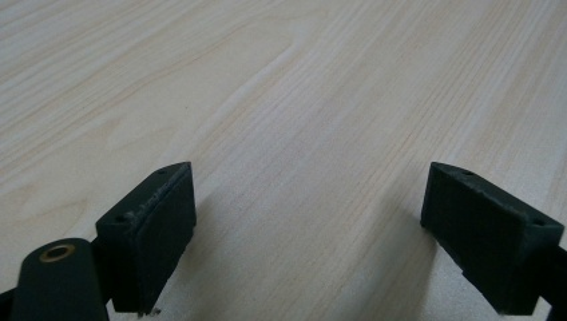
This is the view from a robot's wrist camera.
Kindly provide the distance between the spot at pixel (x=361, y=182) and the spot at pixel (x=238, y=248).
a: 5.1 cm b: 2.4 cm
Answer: a
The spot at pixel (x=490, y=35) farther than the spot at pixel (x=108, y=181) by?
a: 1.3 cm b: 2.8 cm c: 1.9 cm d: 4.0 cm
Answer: d
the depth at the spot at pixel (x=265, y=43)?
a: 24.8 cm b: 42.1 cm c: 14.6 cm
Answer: c
